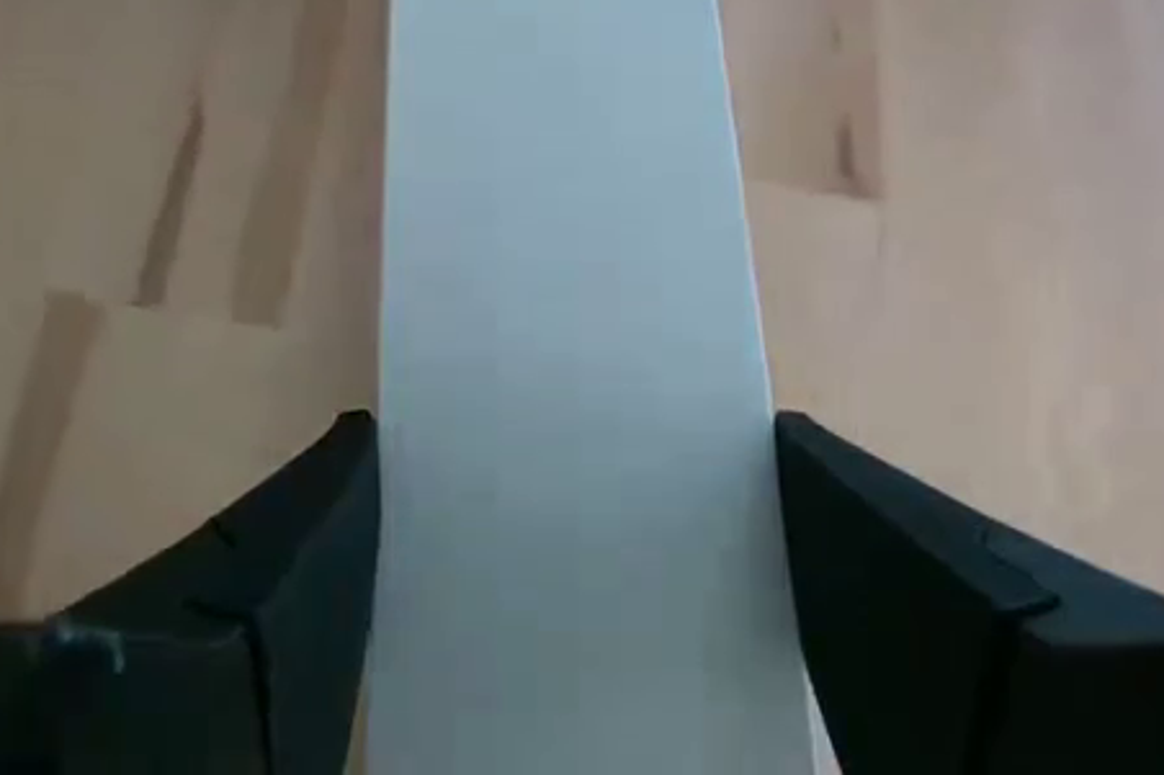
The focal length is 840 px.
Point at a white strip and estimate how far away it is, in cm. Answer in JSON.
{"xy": [585, 650], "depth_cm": 9.6}
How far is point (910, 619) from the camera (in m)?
0.071
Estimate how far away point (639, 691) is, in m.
0.094
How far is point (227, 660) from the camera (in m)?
0.056
